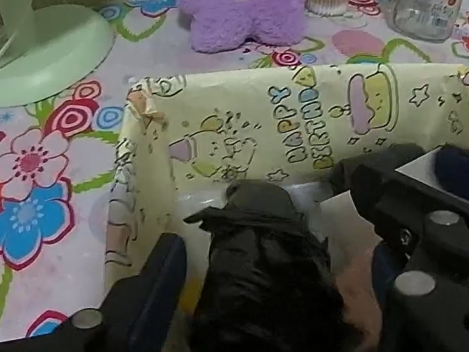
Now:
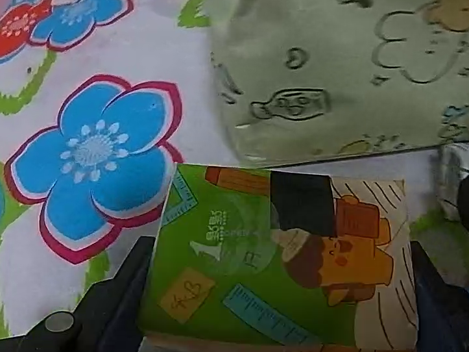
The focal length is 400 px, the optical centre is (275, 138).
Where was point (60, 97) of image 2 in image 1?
[22, 327]
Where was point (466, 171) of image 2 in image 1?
out of view
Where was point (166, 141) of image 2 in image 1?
out of view
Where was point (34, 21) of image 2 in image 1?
out of view
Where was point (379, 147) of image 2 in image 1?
out of view
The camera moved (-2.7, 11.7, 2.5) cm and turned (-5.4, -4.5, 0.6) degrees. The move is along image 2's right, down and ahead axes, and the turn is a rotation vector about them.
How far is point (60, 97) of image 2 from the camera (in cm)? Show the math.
Match in image 1: (22, 327)
Lens distortion: too large to triangulate
Estimated depth ≈ 18.0 cm
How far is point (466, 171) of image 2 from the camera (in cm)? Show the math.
Match in image 1: out of view, so can't triangulate
Estimated depth ≈ 12.6 cm
